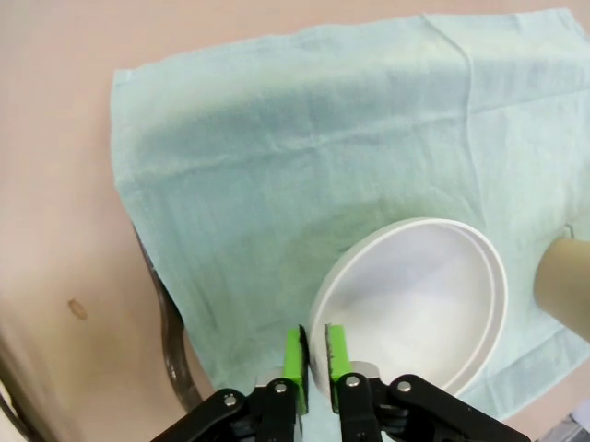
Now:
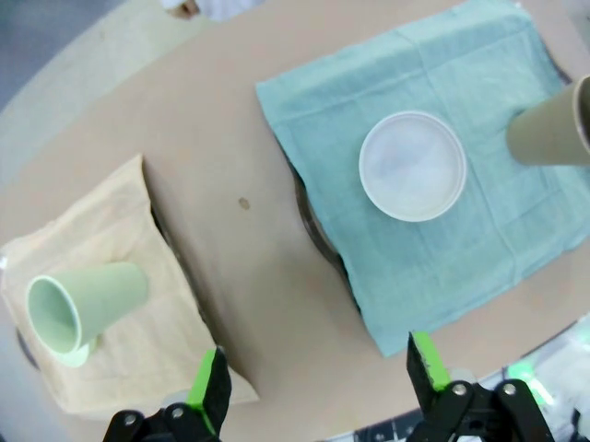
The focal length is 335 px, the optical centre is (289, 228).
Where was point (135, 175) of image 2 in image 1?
out of view
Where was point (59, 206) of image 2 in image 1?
out of view
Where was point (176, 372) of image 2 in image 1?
out of view
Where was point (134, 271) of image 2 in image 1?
out of view
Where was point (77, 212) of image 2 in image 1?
out of view
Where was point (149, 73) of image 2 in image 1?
out of view
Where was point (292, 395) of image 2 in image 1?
out of view
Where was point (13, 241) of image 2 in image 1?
out of view
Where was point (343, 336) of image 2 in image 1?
out of view
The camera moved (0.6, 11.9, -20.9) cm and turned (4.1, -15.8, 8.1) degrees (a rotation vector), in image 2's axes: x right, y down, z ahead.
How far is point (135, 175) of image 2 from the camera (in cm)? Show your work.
Same point in image 1: out of view, so can't triangulate
Depth by eye ≈ 38.9 cm
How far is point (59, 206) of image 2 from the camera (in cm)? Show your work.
Same point in image 1: out of view, so can't triangulate
Depth by eye ≈ 38.9 cm
